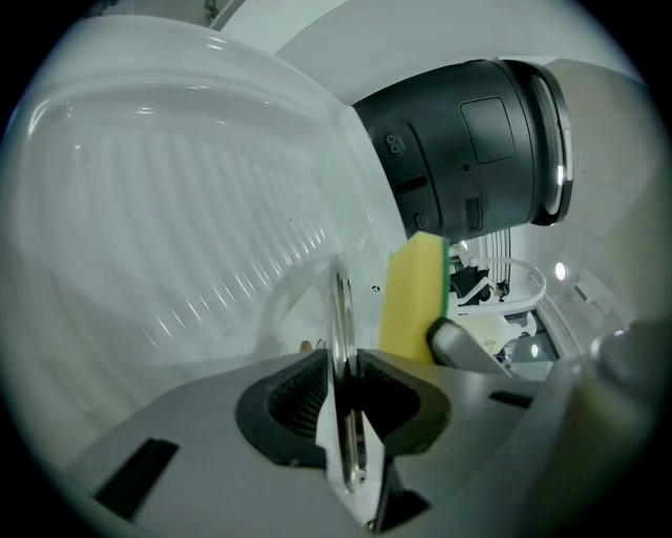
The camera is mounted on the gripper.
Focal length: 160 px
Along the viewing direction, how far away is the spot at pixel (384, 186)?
29 cm
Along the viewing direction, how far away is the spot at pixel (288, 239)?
15 cm
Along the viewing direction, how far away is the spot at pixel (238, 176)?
11 cm
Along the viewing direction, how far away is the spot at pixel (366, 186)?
26 cm
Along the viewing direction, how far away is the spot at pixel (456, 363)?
7 cm
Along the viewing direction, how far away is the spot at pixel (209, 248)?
8 cm
